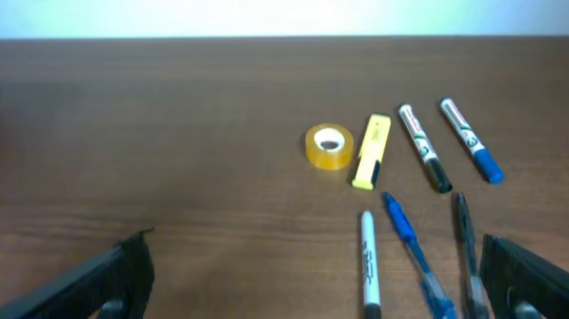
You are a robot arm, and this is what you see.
The blue pen seen at (441, 303) sits toward which compass direction, west or east, if this photo was taken with the camera level and looking north?
A. west
B. east
B.

Which image direction, left or right, takes a centred tool away from the black pen seen at (466, 238)?
A. left
B. right
A.

A person faces the camera. To push the blue pen seen at (441, 303) toward the tape roll, which way should they slide it, their right or left?
A. right
B. left
A.

If this picture were rotated 180 degrees, would the black pen seen at (466, 238) end up to the right or left of the tape roll?
A. left
B. right
A.

Moving straight at a fixed speed, which of the tape roll or the blue pen seen at (441, 303) would take the camera fewer seconds to touch?
A. the blue pen
B. the tape roll
A.

If the image is revealed gradually from the bottom up, which of the blue pen seen at (441, 303) or the tape roll appears last?
A. the blue pen
B. the tape roll
B.

